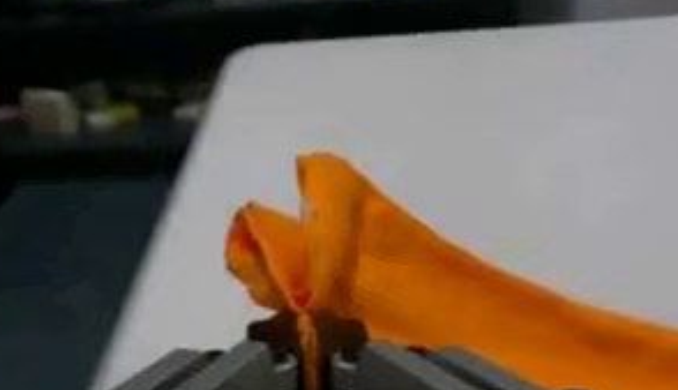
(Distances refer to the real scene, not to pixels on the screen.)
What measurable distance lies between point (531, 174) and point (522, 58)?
0.15 metres

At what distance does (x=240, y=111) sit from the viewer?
0.54 meters

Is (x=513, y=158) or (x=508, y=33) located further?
(x=508, y=33)

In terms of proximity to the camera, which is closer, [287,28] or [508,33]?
[508,33]

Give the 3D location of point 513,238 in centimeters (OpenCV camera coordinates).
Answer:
(8.8, 2.2, 39.9)

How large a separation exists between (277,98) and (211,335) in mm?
240

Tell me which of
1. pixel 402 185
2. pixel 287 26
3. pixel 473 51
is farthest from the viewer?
pixel 287 26

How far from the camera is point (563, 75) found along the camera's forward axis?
0.54m

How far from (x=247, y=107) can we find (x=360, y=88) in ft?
0.27

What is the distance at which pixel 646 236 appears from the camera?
15.33 inches

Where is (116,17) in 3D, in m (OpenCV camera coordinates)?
(-0.520, -0.413, 1.707)

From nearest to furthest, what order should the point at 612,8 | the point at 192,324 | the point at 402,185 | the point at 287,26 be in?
the point at 192,324 < the point at 402,185 < the point at 612,8 < the point at 287,26

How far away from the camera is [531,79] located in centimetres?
53.9

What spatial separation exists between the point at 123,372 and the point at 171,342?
0.086ft

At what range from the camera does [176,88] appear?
2.01m

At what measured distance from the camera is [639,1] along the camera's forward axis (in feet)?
5.18

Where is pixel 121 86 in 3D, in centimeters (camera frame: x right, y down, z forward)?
(-59.3, -29.4, 200.1)

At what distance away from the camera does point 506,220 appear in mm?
410

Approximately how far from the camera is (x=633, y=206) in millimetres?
412

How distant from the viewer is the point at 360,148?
48.4 centimetres

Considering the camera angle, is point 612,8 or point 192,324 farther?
point 612,8

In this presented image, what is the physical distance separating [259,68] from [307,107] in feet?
0.27

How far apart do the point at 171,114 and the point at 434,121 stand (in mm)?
1583
